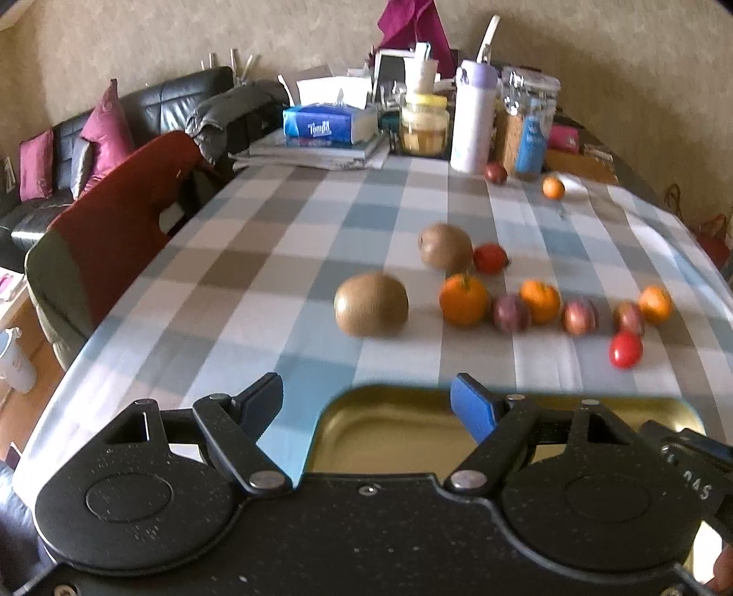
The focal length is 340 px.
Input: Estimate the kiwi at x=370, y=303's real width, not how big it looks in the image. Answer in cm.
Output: It measures about 5.7 centimetres.
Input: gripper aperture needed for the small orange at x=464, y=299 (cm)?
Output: Just about 4.3 centimetres.
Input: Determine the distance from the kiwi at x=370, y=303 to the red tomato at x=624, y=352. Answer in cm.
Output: Around 22.8 centimetres, point to point.
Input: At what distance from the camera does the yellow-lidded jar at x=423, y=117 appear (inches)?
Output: It's 21.0 inches away.
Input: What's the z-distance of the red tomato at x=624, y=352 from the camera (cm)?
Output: Its depth is about 23.7 centimetres.
